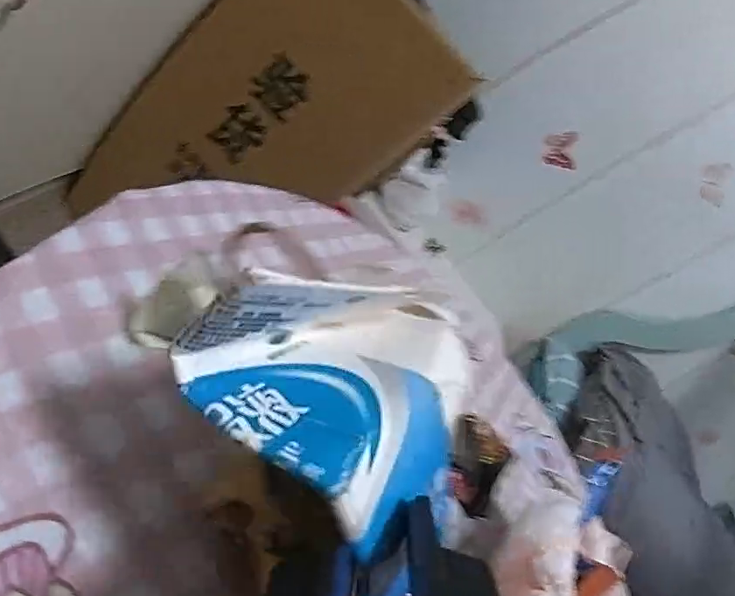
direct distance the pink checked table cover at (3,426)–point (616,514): 1.32 m.
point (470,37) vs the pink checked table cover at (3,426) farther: Point (470,37).
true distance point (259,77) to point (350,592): 0.96 m.
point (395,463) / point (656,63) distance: 1.66 m.
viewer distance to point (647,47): 1.32 m.
